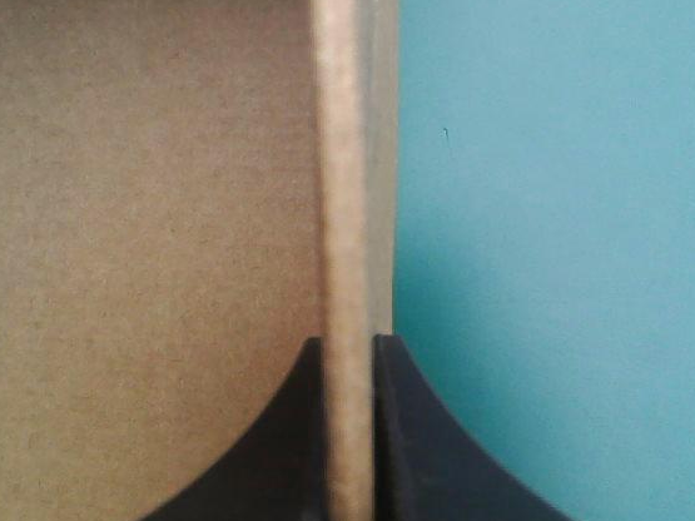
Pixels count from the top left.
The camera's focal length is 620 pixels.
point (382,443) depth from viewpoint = 9 cm
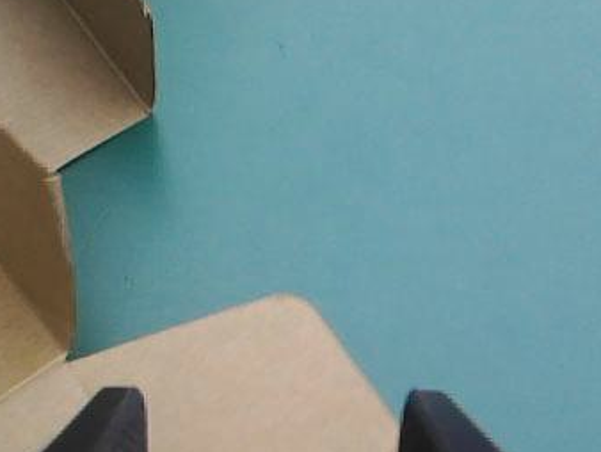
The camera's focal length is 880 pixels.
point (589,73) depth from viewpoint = 48 cm
